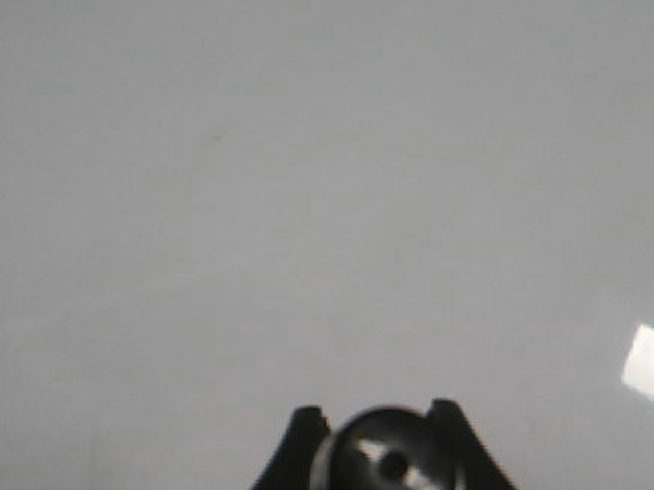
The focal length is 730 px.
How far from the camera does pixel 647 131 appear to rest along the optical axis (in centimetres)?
24.9

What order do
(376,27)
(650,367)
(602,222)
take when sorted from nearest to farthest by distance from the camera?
(650,367)
(602,222)
(376,27)

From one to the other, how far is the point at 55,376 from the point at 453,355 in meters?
0.140

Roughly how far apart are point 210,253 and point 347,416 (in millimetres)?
87

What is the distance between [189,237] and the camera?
0.925 feet

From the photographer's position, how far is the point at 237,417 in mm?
233

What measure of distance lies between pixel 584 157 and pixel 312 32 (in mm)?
140

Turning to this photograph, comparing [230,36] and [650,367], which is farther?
[230,36]

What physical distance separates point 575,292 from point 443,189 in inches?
2.42

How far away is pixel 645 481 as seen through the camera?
19.0cm

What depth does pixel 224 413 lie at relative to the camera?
0.235 meters

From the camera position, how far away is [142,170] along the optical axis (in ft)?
1.020

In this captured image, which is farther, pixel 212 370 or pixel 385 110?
pixel 385 110

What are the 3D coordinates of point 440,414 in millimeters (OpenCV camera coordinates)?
(20, 30, 127)

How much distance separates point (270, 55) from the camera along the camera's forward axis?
32.9 centimetres

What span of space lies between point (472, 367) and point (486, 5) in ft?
0.538

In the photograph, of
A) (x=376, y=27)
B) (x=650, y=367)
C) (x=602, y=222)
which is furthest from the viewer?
(x=376, y=27)

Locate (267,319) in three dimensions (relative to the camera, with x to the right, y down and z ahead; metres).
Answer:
(-0.020, 0.026, 0.251)

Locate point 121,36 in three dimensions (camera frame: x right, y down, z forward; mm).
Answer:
(-101, -103, 371)

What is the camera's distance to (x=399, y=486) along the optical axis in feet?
0.251

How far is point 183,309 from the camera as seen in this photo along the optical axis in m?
0.263

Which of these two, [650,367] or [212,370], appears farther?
[212,370]

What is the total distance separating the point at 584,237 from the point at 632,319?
32 mm
